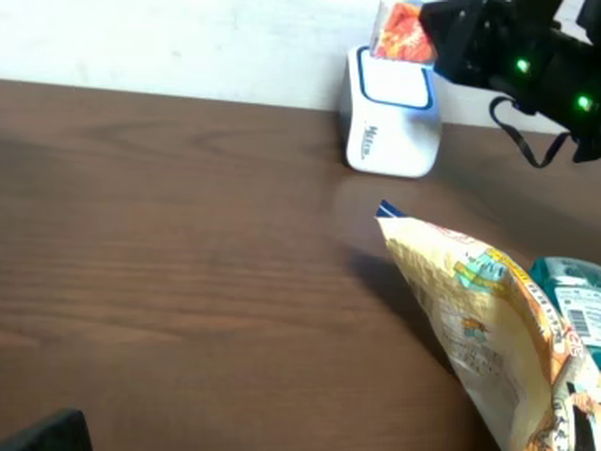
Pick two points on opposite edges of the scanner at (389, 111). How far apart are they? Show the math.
True size ~ 8.5 cm
Opposite edges: (347, 107), (438, 116)
Size in the image = sqrt((438 - 347)**2 + (116 - 107)**2) = 91 px
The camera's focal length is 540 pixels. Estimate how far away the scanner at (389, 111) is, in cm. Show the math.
Distance = focal length * true size / size in the image = 540 * 8.5 / 91 = 50.4 cm
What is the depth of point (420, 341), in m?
0.349
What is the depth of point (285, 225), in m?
0.424
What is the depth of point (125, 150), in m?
0.464
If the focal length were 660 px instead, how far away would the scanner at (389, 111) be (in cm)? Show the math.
Distance = focal length * true size / size in the image = 660 * 8.5 / 91 = 61.6 cm
